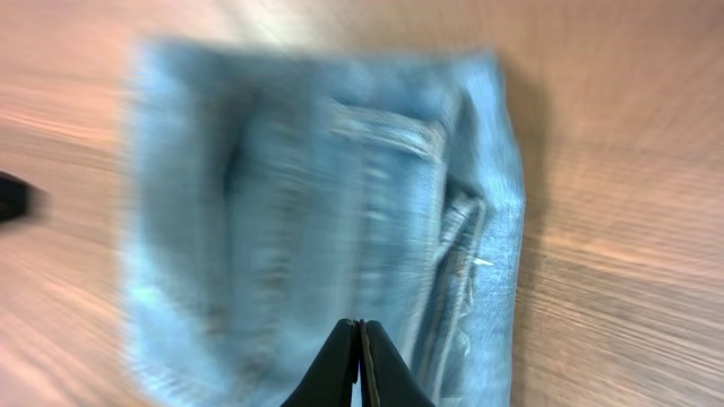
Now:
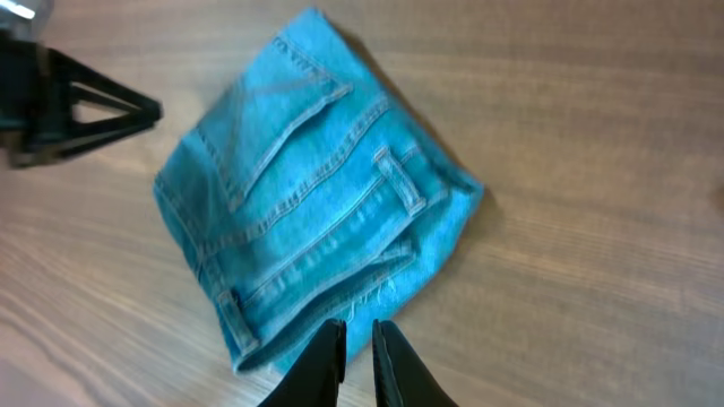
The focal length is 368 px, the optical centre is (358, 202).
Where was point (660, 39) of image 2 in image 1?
out of view
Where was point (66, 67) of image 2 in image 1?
moved
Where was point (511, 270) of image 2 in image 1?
[547, 258]
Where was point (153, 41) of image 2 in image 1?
out of view
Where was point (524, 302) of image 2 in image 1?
[564, 301]
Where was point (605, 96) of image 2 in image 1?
out of view
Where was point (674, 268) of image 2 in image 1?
out of view
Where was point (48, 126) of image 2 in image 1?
out of view
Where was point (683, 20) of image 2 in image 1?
out of view
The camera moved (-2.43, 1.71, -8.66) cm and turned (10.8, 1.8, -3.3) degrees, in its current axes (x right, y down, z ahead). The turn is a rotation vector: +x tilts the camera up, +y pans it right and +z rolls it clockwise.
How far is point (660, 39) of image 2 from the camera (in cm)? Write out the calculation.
Match in image 1: out of view, so can't triangulate
Estimated depth ~ 24.3 cm
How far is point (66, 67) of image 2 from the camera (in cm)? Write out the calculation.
Match in image 1: it moved, so can't triangulate
Estimated depth ~ 24.8 cm
